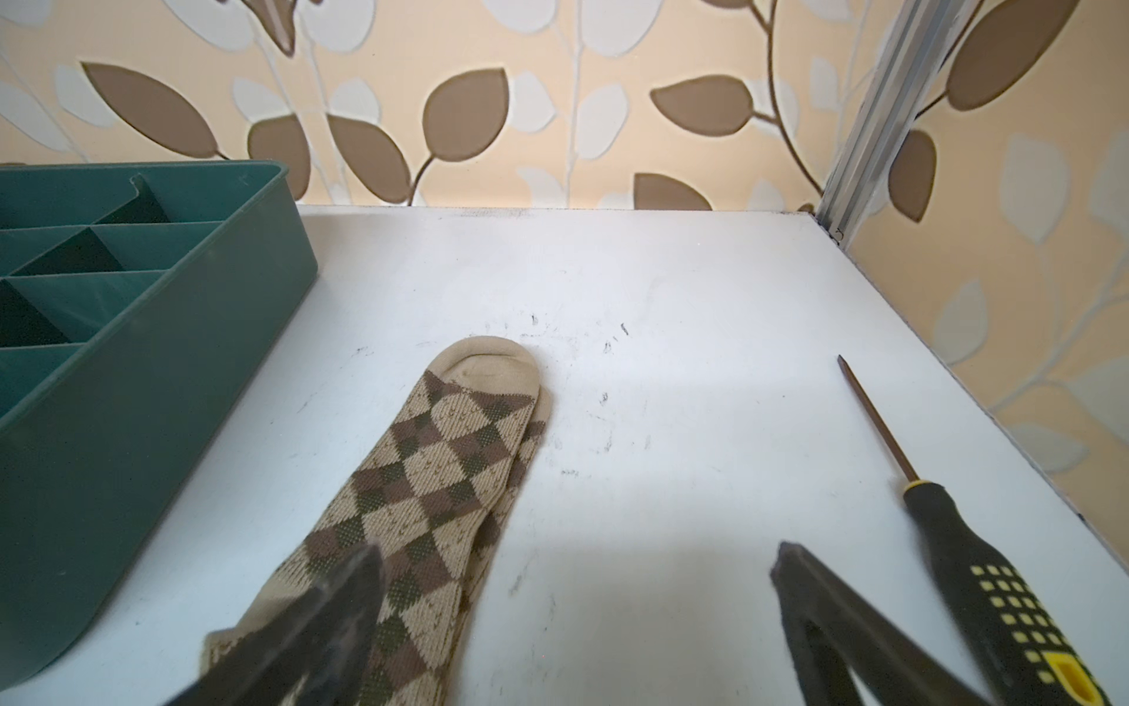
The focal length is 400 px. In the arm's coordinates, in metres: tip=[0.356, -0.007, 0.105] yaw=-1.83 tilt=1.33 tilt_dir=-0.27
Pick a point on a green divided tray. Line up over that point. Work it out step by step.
Green divided tray: at (153, 342)
Where the gripper would land: (566, 674)
Offset right in the image ≈ -0.202 m
Offset up in the image ≈ 0.109 m
Image right, in the arm's axes = (cos(yaw), sin(yaw)) = (cos(-1.83), sin(-1.83)) = (-0.256, -0.967)
Image up, in the arm's axes = (-sin(yaw), cos(yaw)) = (0.967, -0.256)
Move = offset right * image right + offset up * image up = -0.202 * (-0.256, -0.967) + 0.109 * (0.967, -0.256) = (0.157, 0.167) m
New position = tip + move = (0.356, -0.007) + (0.157, 0.167) = (0.513, 0.160) m
Distance to move = sqrt(0.157^2 + 0.167^2) = 0.229 m
Lined up before moving (within 0.02 m)? 0.229 >= 0.02, so no
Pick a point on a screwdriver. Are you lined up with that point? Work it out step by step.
Screwdriver: at (978, 581)
Where the gripper would land: (566, 674)
Offset right in the image ≈ 0.166 m
Offset up in the image ≈ 0.021 m
Image right, in the arm's axes = (cos(yaw), sin(yaw)) = (cos(-1.83), sin(-1.83)) = (-0.256, -0.967)
Image up, in the arm's axes = (-sin(yaw), cos(yaw)) = (0.967, -0.256)
Move = offset right * image right + offset up * image up = 0.166 * (-0.256, -0.967) + 0.021 * (0.967, -0.256) = (-0.022, -0.166) m
New position = tip + move = (0.356, -0.007) + (-0.022, -0.166) = (0.334, -0.173) m
Distance to move = sqrt((-0.022)^2 + (-0.166)^2) = 0.167 m
Lined up (within 0.02 m)? 0.167 >= 0.02, so no
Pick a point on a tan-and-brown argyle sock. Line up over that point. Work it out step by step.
Tan-and-brown argyle sock: at (428, 483)
Where the gripper would land: (566, 674)
Offset right in the image ≈ -0.072 m
Offset up in the image ≈ 0.072 m
Image right, in the arm's axes = (cos(yaw), sin(yaw)) = (cos(-1.83), sin(-1.83)) = (-0.256, -0.967)
Image up, in the arm's axes = (-sin(yaw), cos(yaw)) = (0.967, -0.256)
Move = offset right * image right + offset up * image up = -0.072 * (-0.256, -0.967) + 0.072 * (0.967, -0.256) = (0.088, 0.051) m
New position = tip + move = (0.356, -0.007) + (0.088, 0.051) = (0.444, 0.044) m
Distance to move = sqrt(0.088^2 + 0.051^2) = 0.102 m
Lined up before moving (within 0.02 m)? 0.102 >= 0.02, so no
